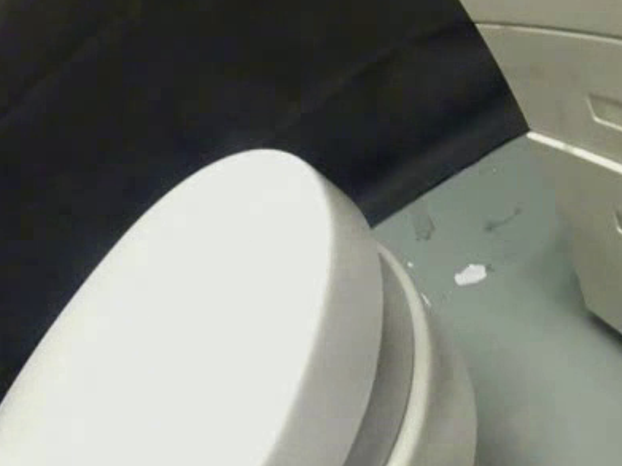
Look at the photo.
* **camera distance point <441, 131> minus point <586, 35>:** 0.827 metres
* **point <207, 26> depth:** 0.835 metres
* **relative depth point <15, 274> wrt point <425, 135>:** -0.161 metres
